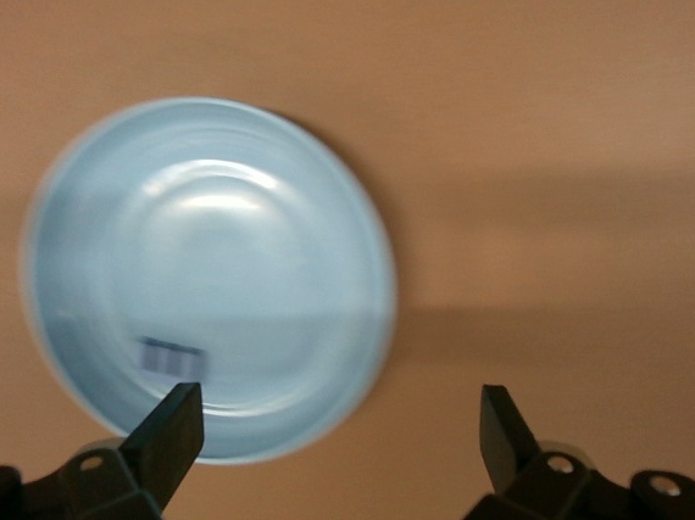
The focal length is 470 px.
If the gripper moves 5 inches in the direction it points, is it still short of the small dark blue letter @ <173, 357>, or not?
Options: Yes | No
No
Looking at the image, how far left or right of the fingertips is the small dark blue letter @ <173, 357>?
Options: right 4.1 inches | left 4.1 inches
left 4.1 inches
